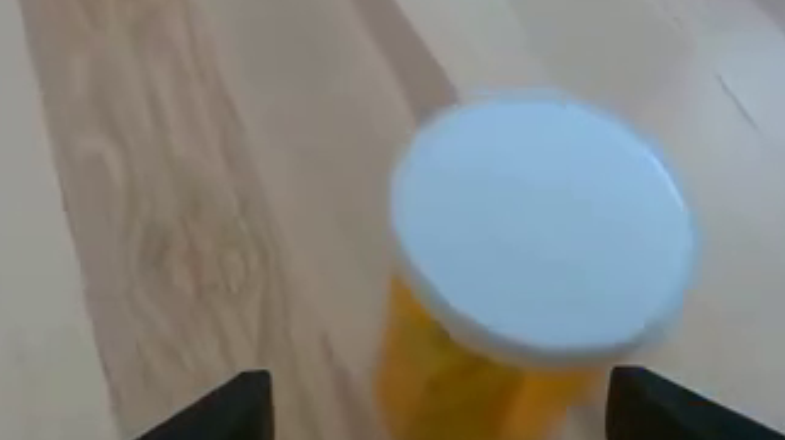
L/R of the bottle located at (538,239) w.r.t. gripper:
right
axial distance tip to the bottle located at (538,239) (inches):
0.7
